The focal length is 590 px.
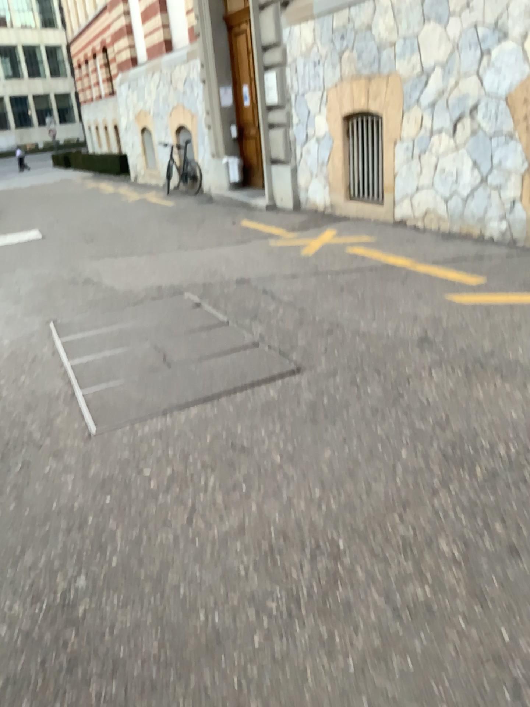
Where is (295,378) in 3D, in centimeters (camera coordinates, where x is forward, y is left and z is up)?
(315, -17, -17)

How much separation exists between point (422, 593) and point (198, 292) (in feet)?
11.8

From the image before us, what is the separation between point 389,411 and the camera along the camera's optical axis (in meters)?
2.68

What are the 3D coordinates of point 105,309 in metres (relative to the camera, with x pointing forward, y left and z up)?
(4.82, 1.29, 0.30)

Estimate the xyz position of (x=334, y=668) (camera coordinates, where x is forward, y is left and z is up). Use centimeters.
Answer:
(150, -18, -82)

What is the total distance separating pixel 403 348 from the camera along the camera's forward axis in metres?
3.34

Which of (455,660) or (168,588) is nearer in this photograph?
(455,660)

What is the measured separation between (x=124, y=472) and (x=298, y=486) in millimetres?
771

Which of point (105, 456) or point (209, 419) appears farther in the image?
point (209, 419)

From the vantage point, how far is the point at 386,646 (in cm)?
154

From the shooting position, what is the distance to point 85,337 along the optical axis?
13.8 ft

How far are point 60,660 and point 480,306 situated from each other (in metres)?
3.12

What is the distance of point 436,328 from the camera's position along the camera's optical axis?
3.54 metres

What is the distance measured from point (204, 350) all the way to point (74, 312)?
5.48ft

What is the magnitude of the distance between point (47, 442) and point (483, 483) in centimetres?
199

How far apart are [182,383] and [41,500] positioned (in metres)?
1.06

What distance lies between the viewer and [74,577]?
1.95 meters

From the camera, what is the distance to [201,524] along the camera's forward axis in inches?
83.0

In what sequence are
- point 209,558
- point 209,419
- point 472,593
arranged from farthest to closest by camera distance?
point 209,419 → point 209,558 → point 472,593

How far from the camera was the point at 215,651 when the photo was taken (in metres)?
1.60

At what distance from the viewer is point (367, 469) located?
7.50 ft

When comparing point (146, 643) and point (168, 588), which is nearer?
point (146, 643)

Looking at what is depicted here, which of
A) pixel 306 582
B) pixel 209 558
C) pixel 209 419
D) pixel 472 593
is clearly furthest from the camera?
pixel 209 419
